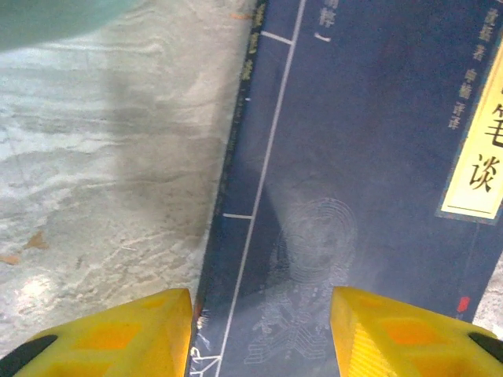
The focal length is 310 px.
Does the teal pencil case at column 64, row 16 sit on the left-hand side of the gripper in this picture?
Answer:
yes
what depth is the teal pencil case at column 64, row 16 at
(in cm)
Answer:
about 6.8 cm
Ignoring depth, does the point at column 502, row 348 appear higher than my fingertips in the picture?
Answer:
no
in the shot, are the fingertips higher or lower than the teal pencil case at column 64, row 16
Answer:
lower
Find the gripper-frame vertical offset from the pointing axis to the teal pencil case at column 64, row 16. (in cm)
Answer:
up: 7.7 cm
